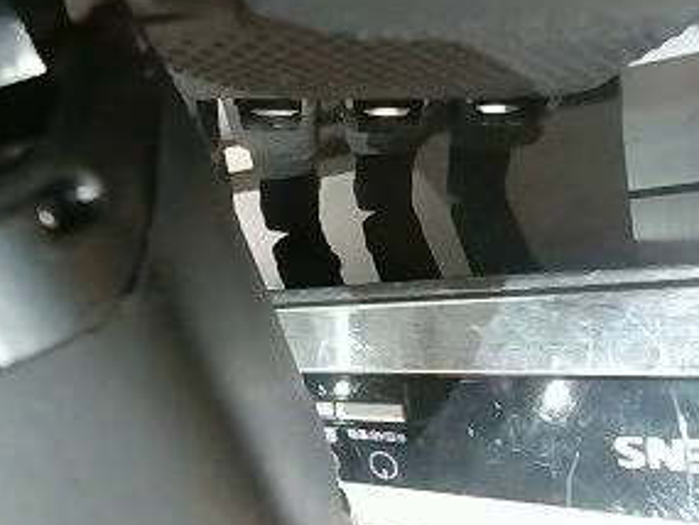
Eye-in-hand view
Need depth of the spot at (401, 38) from the camera.
7.3 cm
which one closer to camera, the spot at (168, 133) or the spot at (543, 337)?
the spot at (168, 133)
Okay, the spot at (501, 332) versus the spot at (248, 35): which one's closer to the camera?
the spot at (248, 35)
